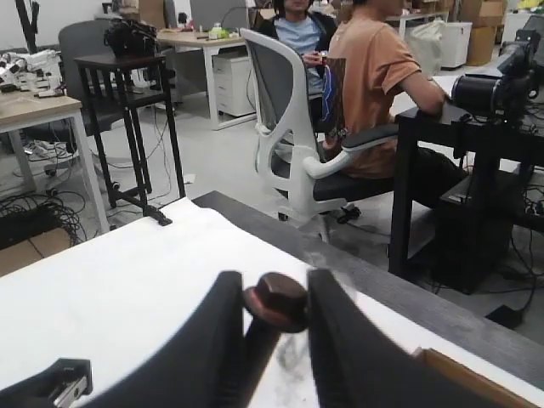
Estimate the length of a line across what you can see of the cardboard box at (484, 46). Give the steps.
Real size ≈ 26.9 cm
Edges: (469, 45), (493, 48)
Apparent size = √((493 − 469)² + (48 − 45)²) = 24 px
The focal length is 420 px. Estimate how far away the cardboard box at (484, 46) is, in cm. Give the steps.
Distance from the camera = focal length × real size / apparent size = 420 × 26.9 / 24 = 470.8 cm
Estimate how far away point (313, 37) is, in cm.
235.0
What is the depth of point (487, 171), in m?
1.593
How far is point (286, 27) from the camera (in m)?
2.375
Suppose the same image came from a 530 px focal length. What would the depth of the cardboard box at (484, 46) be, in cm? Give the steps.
Distance from the camera = focal length × real size / apparent size = 530 × 26.9 / 24 = 594.0 cm
